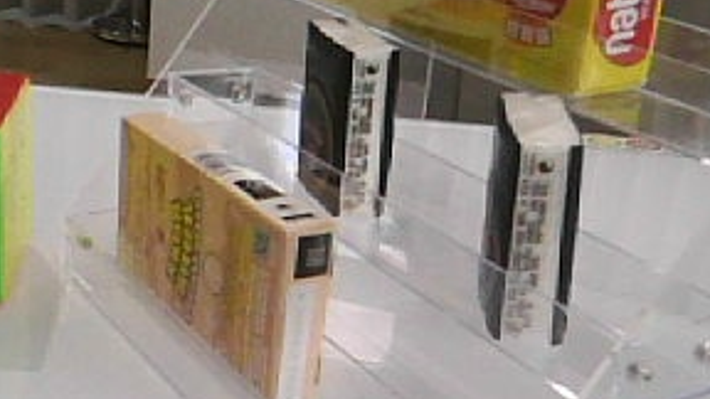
the tissue estimated length = 8.1 cm
